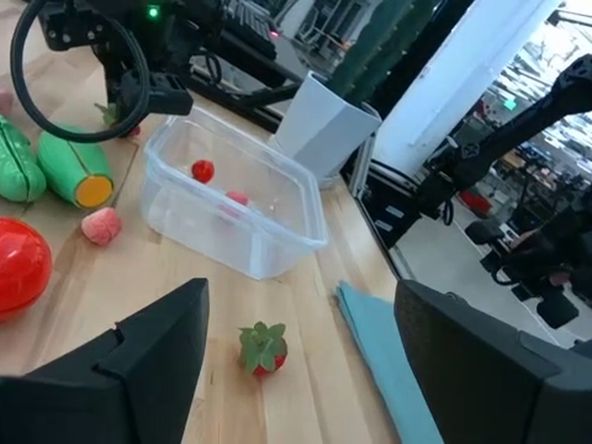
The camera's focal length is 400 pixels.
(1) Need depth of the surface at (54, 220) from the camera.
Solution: 28.4 cm
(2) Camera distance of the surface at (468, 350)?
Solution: 7.6 cm
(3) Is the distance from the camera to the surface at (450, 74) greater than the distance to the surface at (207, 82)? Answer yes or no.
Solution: yes
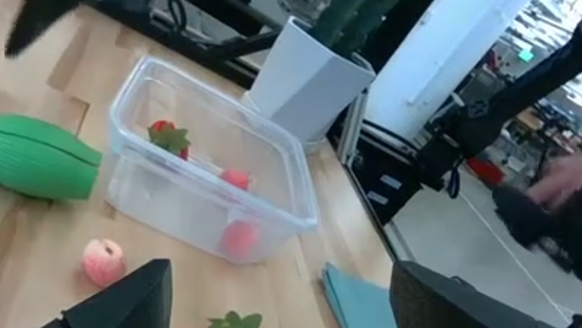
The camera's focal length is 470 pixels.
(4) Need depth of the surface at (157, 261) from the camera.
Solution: 10.0 cm
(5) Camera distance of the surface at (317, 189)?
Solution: 60.4 cm
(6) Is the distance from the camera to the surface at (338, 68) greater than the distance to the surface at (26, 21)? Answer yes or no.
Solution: yes
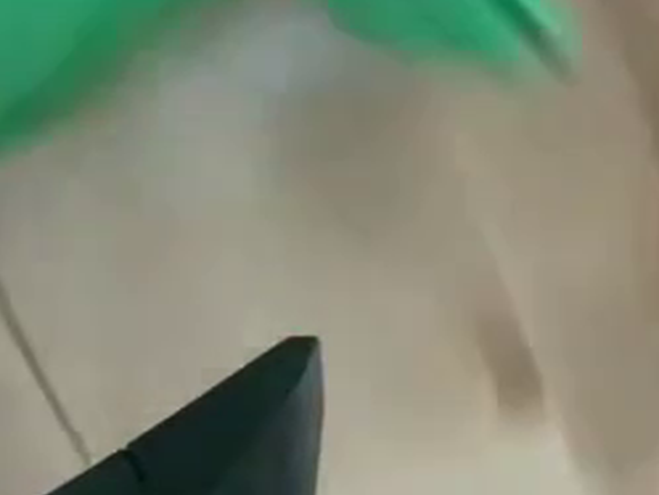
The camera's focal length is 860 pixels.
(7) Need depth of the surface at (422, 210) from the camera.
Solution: 15.4 cm
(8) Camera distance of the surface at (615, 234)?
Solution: 15.1 cm
